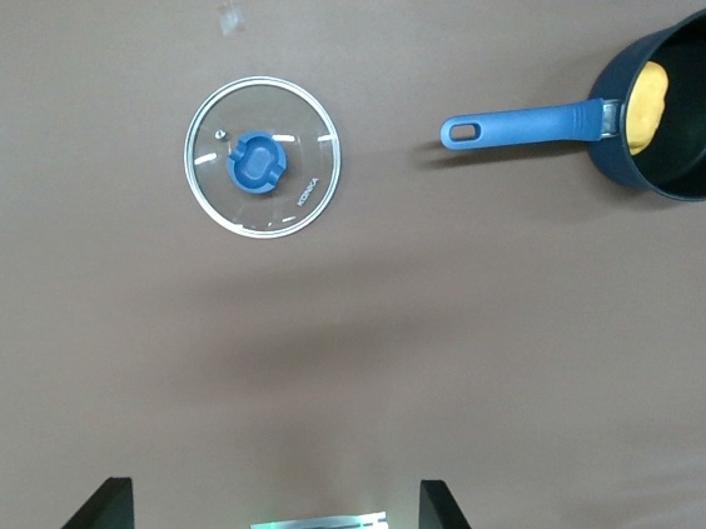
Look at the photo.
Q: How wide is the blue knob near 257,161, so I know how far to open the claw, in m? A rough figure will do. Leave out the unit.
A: 0.05
